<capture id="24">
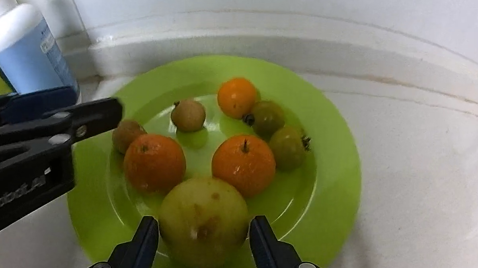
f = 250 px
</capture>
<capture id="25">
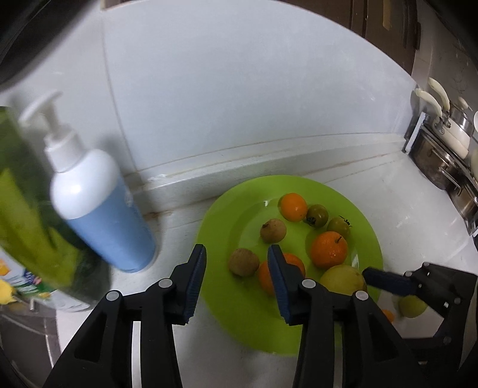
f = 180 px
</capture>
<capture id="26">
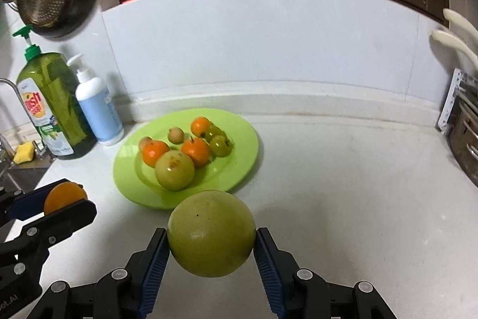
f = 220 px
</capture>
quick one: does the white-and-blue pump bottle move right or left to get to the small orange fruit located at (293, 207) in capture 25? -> Right.
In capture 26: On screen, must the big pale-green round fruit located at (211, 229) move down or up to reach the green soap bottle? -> Up.
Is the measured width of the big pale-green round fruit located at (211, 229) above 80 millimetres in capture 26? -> No.
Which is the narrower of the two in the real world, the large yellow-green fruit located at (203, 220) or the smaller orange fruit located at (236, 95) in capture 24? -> The smaller orange fruit.
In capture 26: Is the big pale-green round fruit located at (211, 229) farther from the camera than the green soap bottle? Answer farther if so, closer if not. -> Closer.
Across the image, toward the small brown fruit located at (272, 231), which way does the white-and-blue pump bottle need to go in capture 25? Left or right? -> Right.
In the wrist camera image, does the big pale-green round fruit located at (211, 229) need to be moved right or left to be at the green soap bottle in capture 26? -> Left.
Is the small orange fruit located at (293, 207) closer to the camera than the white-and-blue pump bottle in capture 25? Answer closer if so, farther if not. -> Farther.
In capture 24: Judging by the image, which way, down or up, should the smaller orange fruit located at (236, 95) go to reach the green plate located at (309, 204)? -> Down.
